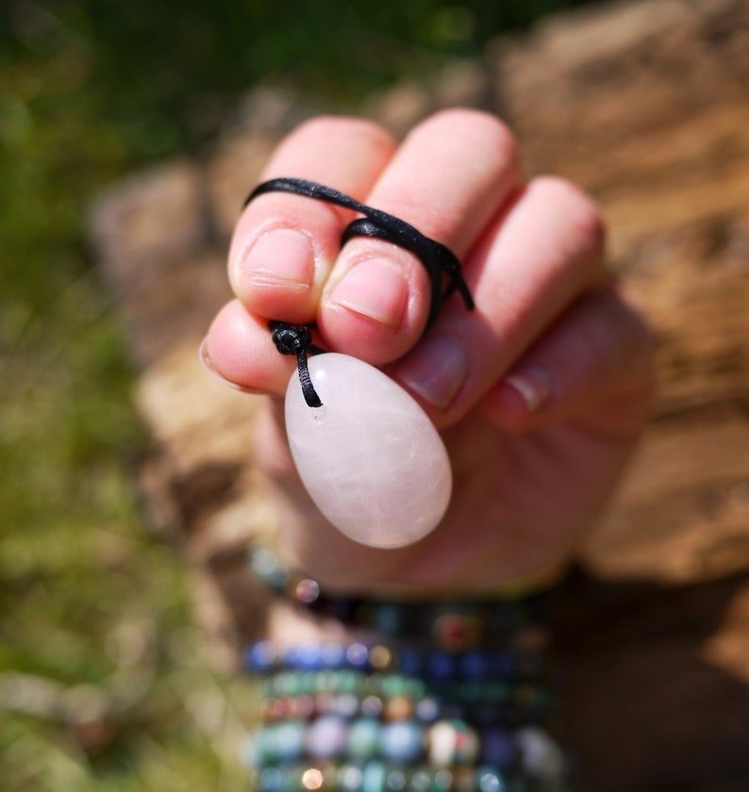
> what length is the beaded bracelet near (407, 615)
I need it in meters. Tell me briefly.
Probably 0.06 meters.
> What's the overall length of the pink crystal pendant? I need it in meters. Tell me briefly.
Looks like 0.03 meters.
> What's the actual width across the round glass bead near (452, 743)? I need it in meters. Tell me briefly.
Roughly 0.01 meters.
